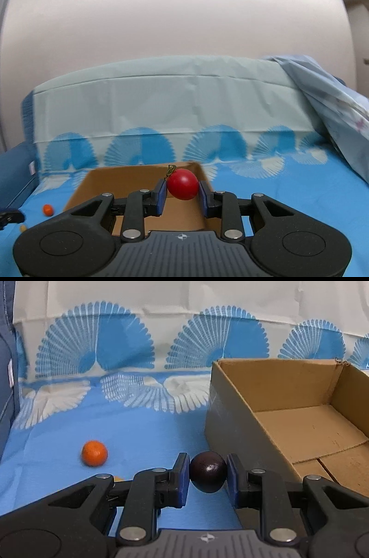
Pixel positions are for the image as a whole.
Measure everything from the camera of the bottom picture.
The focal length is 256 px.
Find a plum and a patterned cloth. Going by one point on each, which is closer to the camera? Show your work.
Plum: pixel (208, 471), depth ≈ 13.8 cm
Patterned cloth: pixel (181, 305), depth ≈ 54.2 cm
Depths: 13.8 < 54.2
Closer: plum
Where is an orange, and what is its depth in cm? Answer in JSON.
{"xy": [95, 453], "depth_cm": 33.2}
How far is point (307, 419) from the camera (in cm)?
45.4
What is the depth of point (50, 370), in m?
0.48
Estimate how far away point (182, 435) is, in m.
0.43
